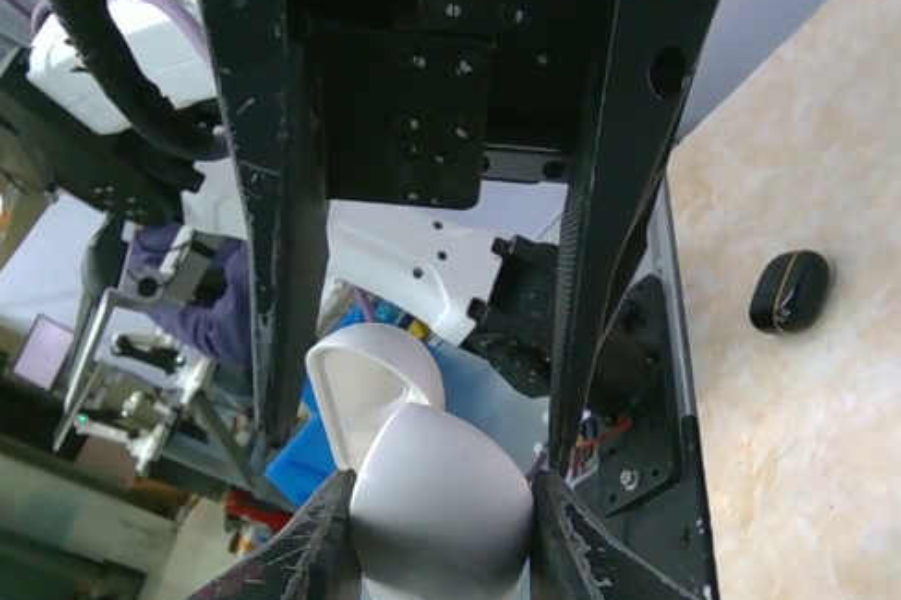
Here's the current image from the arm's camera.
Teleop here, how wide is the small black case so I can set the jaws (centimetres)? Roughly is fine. approx. 4 cm
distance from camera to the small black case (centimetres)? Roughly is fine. approx. 47 cm
